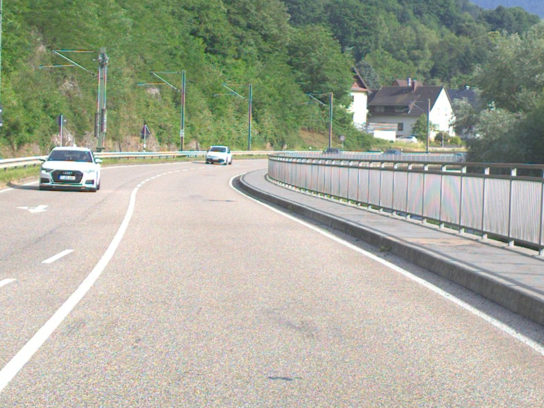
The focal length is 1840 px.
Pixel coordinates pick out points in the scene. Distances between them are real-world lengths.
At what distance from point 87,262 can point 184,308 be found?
5.53 metres

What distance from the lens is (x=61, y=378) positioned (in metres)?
11.4

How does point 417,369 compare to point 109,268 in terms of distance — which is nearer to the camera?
point 417,369

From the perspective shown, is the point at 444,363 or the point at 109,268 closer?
the point at 444,363

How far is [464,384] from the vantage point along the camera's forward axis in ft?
37.5

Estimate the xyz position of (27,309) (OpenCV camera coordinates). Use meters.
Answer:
(-2.09, 0.89, 15.65)

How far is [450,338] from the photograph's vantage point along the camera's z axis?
45.8ft

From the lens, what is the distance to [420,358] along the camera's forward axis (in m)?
12.6

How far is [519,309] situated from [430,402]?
5.95 metres

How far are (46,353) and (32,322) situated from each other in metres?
2.09

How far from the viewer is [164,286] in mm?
18368

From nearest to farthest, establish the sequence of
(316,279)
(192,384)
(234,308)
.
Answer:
(192,384)
(234,308)
(316,279)

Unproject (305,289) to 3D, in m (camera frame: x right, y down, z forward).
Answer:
(0.33, 0.84, 18.16)

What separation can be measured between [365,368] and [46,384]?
2199 millimetres

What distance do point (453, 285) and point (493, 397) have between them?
27.0 ft

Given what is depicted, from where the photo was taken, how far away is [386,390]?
11120mm

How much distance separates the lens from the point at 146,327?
1442 cm

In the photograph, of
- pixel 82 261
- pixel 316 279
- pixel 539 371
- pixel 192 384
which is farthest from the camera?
pixel 82 261

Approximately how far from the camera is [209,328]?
567 inches

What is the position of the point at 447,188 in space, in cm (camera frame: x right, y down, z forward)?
(333, -29, 3474)

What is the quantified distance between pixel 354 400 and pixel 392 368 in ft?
5.43

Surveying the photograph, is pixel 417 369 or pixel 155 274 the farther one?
pixel 155 274

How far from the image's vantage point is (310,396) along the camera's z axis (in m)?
10.8
